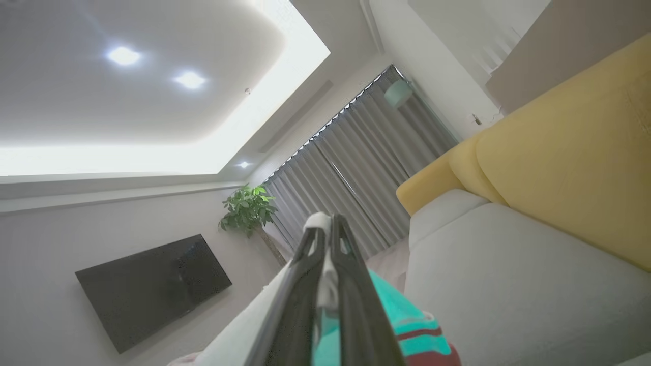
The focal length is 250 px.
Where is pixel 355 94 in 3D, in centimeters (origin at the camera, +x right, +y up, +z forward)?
(43.0, 158.0, 360.7)

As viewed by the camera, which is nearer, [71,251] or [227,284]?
[71,251]

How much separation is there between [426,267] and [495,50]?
4.317 feet

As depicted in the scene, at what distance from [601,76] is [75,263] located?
9.896 feet

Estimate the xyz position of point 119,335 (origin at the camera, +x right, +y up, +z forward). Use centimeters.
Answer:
(-157.3, -100.3, 184.3)

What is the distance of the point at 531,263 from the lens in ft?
2.05

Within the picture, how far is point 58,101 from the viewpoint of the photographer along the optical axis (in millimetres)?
1677

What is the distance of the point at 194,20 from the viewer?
1788 millimetres

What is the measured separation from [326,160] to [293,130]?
729 millimetres

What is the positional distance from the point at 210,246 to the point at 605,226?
3283 mm

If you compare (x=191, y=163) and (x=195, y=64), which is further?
(x=191, y=163)

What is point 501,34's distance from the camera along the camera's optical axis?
1376 millimetres

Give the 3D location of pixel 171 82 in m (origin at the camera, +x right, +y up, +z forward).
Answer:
(-1.331, 1.046, 2.125)

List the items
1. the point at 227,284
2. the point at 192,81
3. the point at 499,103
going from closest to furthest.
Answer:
the point at 499,103, the point at 192,81, the point at 227,284

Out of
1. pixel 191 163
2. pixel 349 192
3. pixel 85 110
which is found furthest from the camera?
pixel 349 192

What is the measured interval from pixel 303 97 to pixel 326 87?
38.4 centimetres

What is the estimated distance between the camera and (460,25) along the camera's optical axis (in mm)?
1453

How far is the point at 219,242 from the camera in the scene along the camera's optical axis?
10.525 ft

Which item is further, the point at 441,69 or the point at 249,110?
the point at 249,110

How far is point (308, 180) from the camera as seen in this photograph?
4050mm

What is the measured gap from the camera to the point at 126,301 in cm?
201.5

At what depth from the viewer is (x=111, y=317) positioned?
187.1 centimetres

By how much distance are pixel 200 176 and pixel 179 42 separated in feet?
6.13
